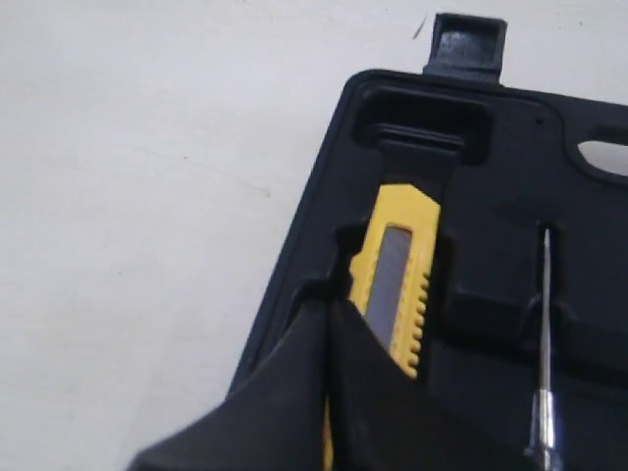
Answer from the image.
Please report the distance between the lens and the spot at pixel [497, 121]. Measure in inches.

I'd estimate 7.0 inches.

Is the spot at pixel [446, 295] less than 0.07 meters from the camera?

No

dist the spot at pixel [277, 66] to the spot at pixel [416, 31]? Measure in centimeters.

Estimated: 8.3 centimeters.

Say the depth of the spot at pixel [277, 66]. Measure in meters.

About 0.269 meters.

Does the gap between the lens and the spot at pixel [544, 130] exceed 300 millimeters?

No

